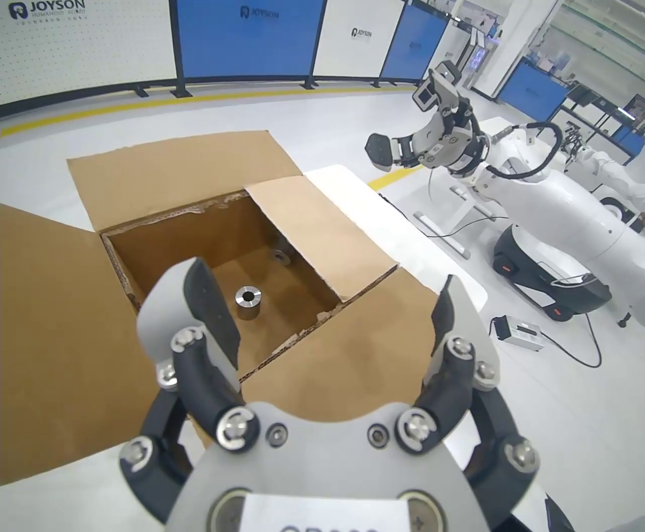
(1) How far from the camera would you say the small metal cylinder @ 247,302 is? Measure in feet. Return JSON.
Solution: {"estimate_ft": 1.2}
(2) How far from the camera would you say the cardboard box @ 313,211 is? Measure in feet. Return JSON.
Solution: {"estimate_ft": 1.2}
(3) How far from the camera would you say the spot at 488,308 is? Measure in feet. Return JSON.
Solution: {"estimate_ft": 4.7}
(4) How far from the camera would you say the spot at 187,23 is? Measure in feet. Return JSON.
Solution: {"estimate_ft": 5.3}
(5) How far from the camera would you say the spot at 439,19 is? Measure in feet. Return JSON.
Solution: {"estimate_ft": 10.1}
(6) How far from the camera would you say the spot at 200,61 is? Measure in feet. Return JSON.
Solution: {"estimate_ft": 6.1}
(7) What is the depth value of the spot at 497,54? Measure in feet. Return JSON.
Solution: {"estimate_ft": 13.2}
(8) Please report the distance between the lens and the spot at 448,272. Measure in feet. Return JSON.
Solution: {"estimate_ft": 2.0}
